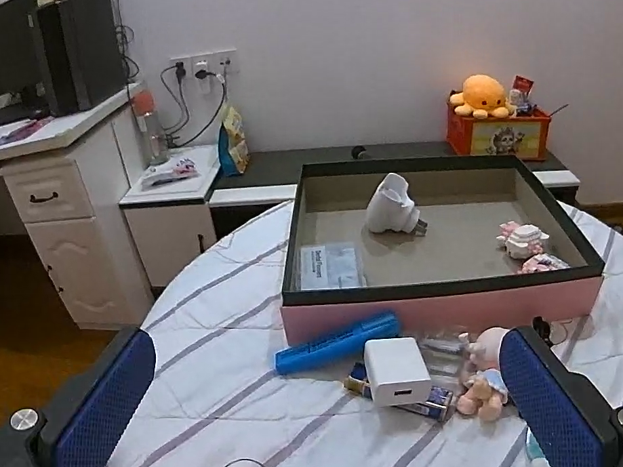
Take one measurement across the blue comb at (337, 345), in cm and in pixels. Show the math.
Physical size ≈ 10.5 cm
Edge pixels: (274, 370), (399, 322)
Size in the image = √((399 - 274)² + (370 - 322)²) = 134 px
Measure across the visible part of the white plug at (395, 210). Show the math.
Physical size ≈ 6.7 cm
Edge pixels: (395, 232), (397, 174)
Size in the image = √((397 - 395)² + (232 - 174)²) = 58 px
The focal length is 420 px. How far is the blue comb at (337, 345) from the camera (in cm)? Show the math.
Distance from the camera = focal length · physical size / size in the image = 420 · 10.5 / 134 = 32.9 cm
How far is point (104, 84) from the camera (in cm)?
119.3
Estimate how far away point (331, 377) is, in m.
0.308
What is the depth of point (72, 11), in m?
0.985
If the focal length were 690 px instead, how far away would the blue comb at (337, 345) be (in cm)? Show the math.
Distance from the camera = focal length · physical size / size in the image = 690 · 10.5 / 134 = 54.1 cm
